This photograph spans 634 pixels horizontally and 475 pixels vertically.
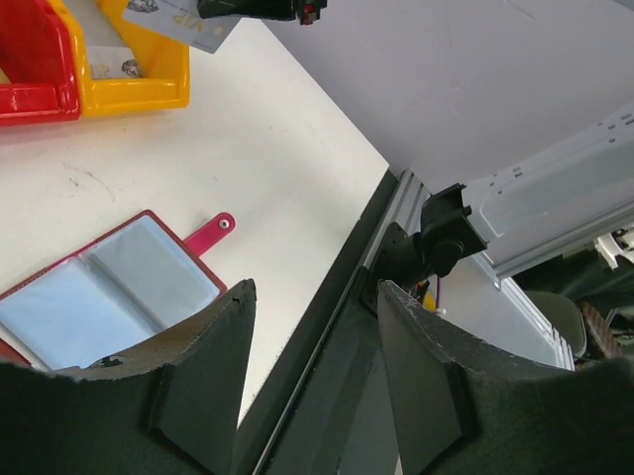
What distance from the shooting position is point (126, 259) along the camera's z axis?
0.306m

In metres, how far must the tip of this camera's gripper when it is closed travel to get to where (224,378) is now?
0.056

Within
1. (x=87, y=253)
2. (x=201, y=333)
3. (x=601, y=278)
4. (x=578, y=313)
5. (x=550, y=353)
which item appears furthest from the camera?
(x=601, y=278)

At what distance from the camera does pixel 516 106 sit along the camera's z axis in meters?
0.665

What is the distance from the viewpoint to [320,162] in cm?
58.5

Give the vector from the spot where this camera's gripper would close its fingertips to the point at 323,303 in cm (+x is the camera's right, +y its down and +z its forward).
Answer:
(0.6, 5.1, 29.8)

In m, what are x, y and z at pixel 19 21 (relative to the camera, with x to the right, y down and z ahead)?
(-0.230, -0.171, 0.296)

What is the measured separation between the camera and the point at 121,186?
1.129 feet

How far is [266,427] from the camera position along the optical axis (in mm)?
329

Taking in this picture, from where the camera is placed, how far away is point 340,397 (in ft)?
1.276

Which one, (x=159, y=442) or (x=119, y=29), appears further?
(x=119, y=29)

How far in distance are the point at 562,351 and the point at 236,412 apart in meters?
0.969

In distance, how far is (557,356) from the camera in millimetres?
840

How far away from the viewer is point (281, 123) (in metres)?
0.566

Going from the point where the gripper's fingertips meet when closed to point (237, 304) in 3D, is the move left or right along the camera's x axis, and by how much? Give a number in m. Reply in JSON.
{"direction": "left", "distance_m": 0.023}

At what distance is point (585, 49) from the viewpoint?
590 millimetres

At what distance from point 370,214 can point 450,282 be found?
193 millimetres

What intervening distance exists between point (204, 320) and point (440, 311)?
0.538 metres

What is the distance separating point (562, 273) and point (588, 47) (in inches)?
64.75

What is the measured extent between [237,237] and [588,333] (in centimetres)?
178.4

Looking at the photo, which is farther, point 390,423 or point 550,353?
point 550,353

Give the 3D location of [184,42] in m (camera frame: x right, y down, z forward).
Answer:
(-0.121, -0.182, 0.347)

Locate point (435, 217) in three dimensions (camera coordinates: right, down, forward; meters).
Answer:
(0.141, -0.032, 0.473)

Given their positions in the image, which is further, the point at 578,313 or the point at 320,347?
the point at 578,313

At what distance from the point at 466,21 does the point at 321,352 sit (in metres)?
0.574

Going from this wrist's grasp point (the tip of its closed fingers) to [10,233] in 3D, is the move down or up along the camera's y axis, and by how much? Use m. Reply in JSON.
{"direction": "up", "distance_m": 0.025}

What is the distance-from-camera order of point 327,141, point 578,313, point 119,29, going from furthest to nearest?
point 578,313 → point 327,141 → point 119,29
